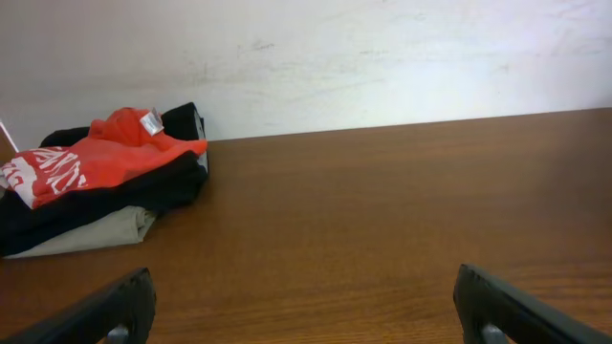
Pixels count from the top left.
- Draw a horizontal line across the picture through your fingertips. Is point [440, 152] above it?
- yes
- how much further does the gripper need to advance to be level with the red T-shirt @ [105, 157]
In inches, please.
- 12 in
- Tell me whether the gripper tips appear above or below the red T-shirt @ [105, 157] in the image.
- below
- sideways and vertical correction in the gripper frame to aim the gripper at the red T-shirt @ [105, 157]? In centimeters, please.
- 27 cm to the left, then 9 cm down
